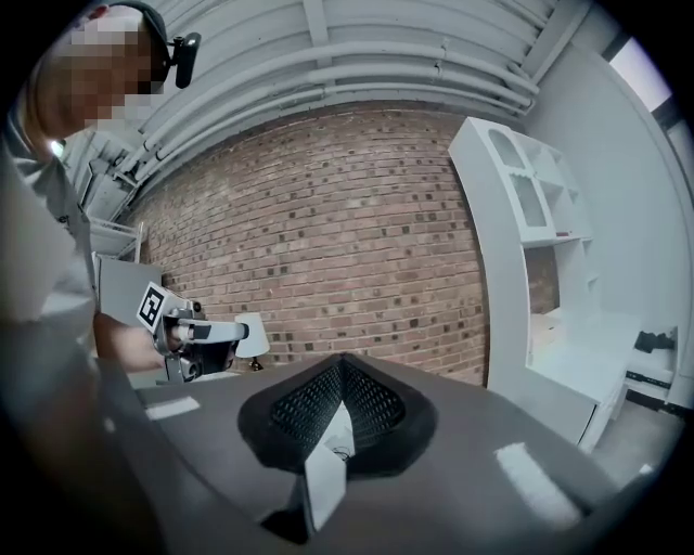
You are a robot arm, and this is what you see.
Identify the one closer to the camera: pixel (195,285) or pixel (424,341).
The closer one is pixel (424,341).
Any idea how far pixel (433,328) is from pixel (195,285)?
Best guess: 147.8 centimeters.
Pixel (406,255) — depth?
That's 78.3 centimeters.
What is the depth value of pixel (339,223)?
It's about 81.9 centimeters away.
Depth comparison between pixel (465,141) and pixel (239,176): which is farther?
Pixel (239,176) lies farther out.
